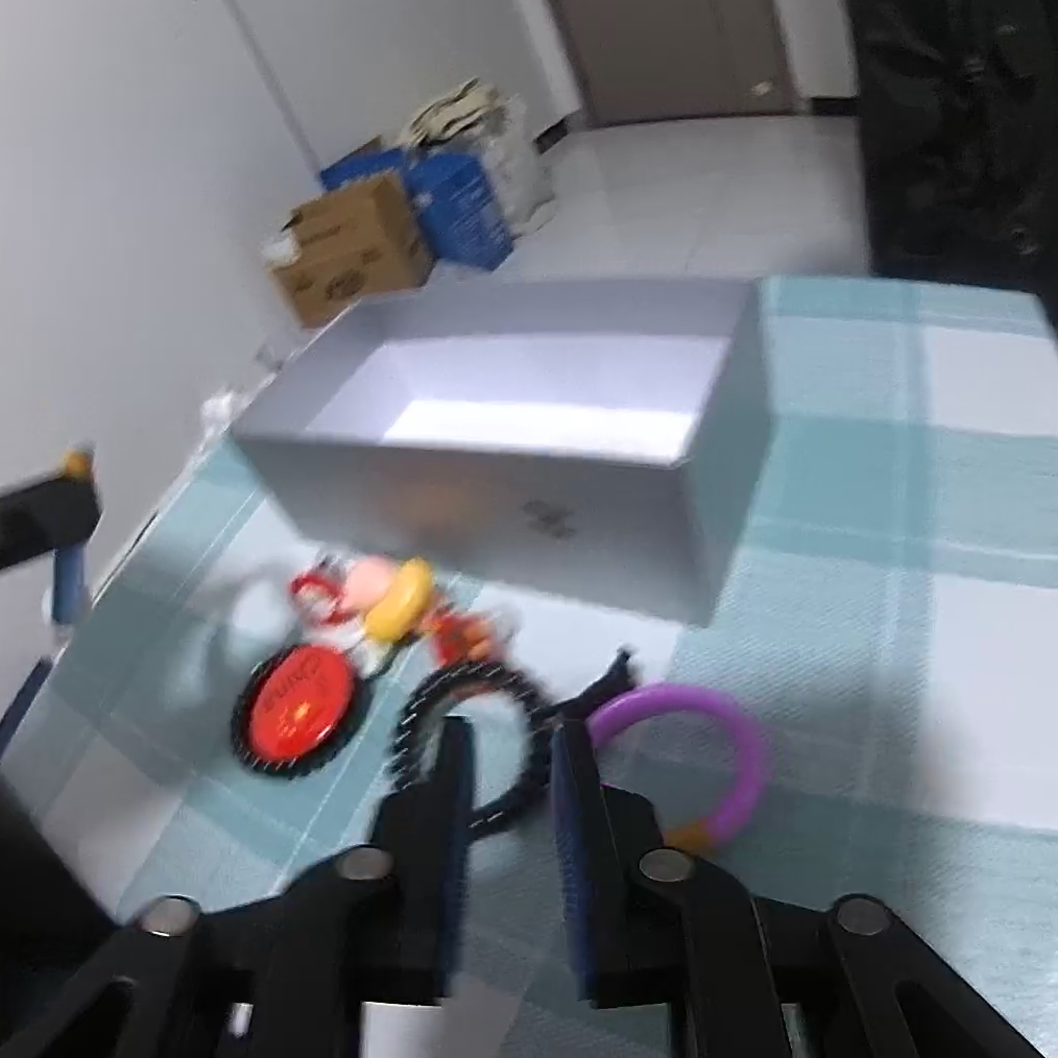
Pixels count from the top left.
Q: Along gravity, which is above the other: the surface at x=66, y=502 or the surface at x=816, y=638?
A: surface at x=66, y=502
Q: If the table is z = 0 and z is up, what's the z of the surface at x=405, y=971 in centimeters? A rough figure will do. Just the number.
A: 9
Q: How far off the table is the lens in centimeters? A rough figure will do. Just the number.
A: 16
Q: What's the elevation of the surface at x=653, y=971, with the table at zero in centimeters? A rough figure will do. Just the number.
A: 8
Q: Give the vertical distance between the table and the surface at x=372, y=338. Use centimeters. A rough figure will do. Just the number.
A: 4
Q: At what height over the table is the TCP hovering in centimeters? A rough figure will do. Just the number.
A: 4
